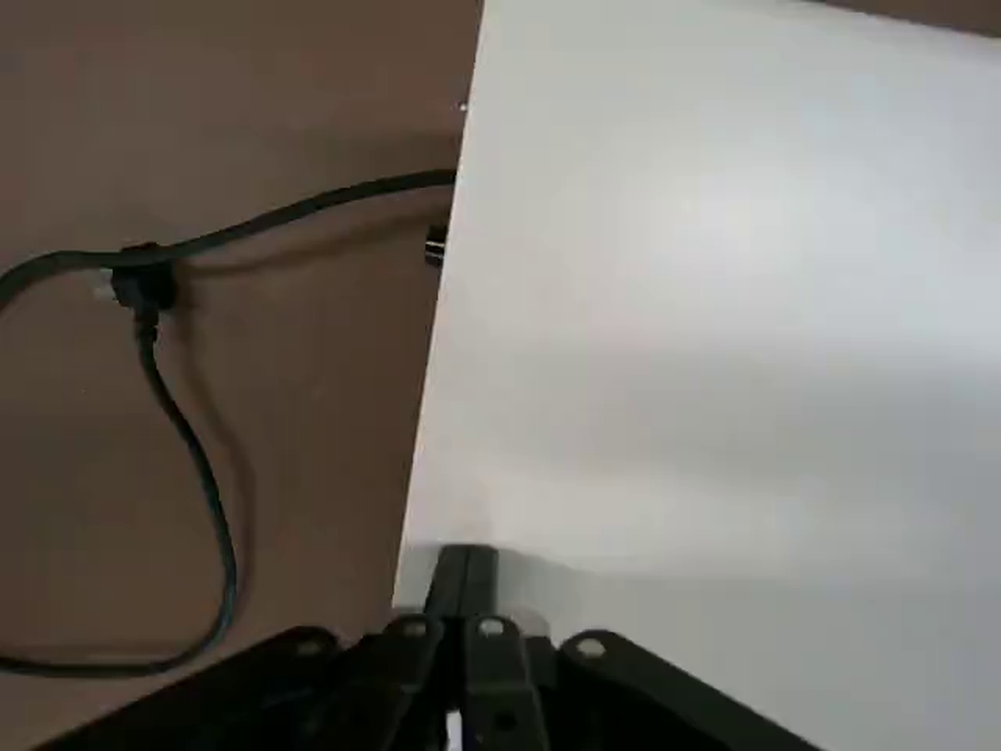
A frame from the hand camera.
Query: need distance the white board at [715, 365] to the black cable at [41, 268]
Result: 37.9 cm
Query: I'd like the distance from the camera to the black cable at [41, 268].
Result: 34.5 cm
